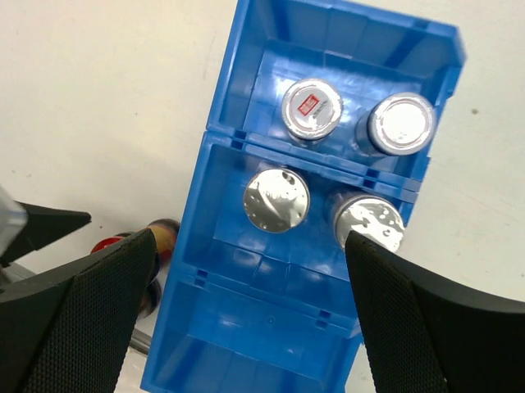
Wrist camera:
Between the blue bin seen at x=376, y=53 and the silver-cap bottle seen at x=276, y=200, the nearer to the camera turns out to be the silver-cap bottle.
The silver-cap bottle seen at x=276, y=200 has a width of 58 mm.
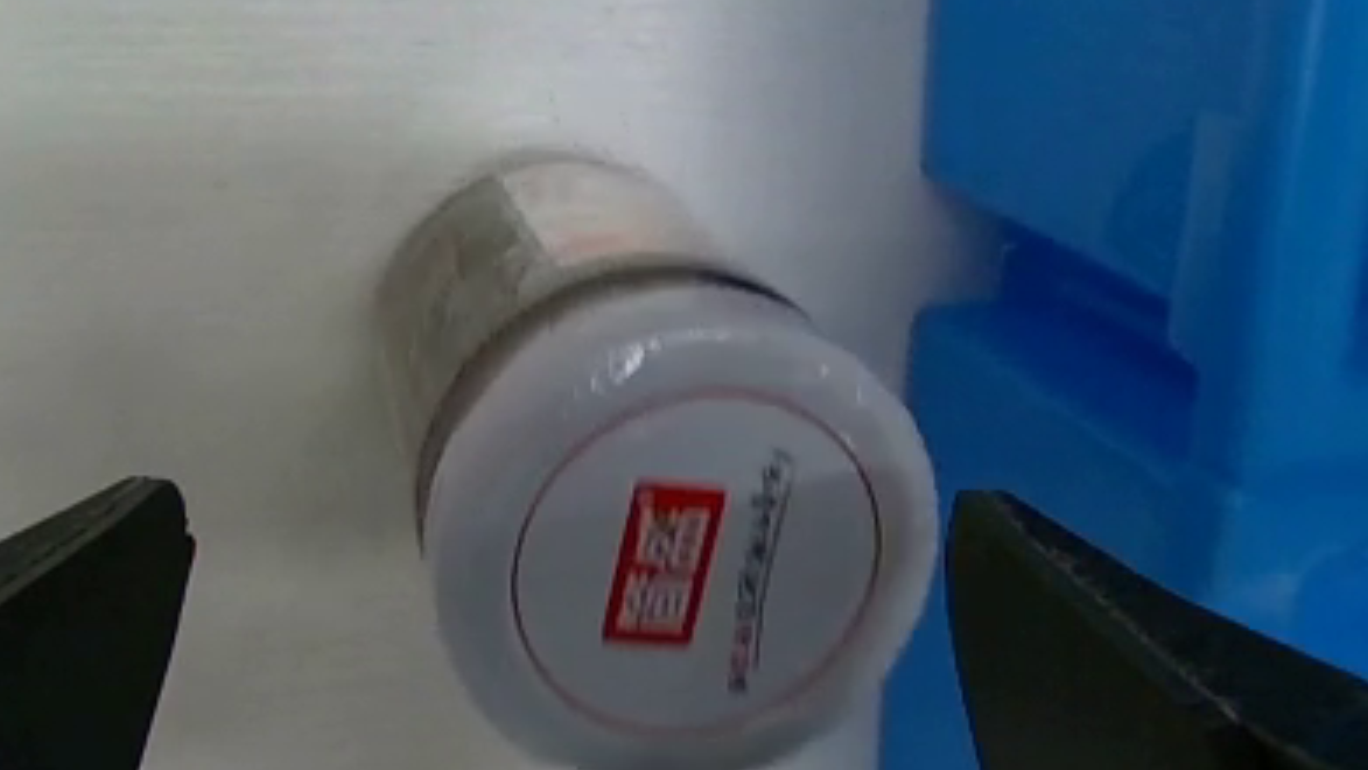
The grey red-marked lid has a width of 59 mm.
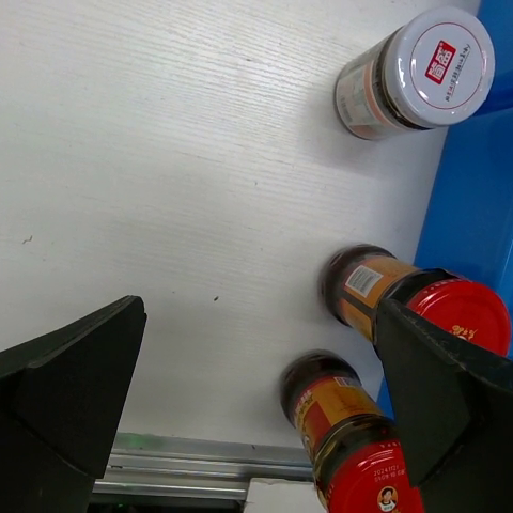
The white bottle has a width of 58 mm.
